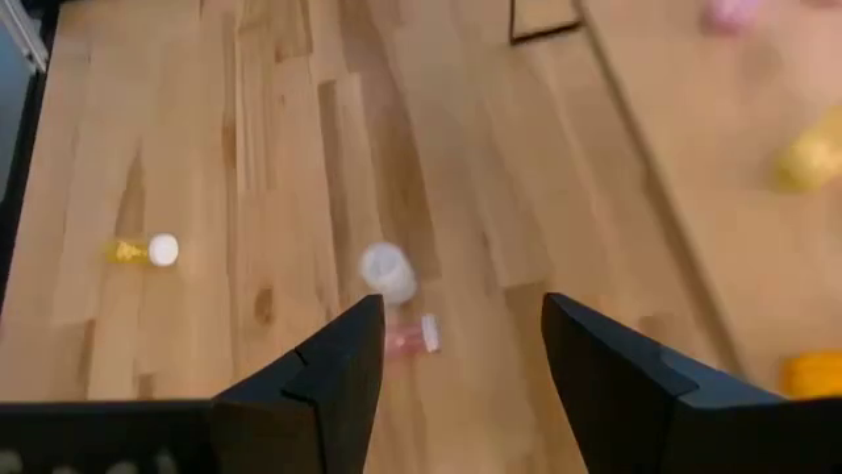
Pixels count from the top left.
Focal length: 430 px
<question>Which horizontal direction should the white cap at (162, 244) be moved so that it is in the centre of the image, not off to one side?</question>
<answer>right</answer>
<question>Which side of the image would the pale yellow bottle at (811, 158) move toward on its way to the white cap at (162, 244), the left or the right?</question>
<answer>left</answer>
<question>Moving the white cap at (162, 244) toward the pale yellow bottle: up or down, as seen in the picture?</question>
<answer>up</answer>
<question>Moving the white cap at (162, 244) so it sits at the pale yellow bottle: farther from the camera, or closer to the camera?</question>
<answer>closer</answer>
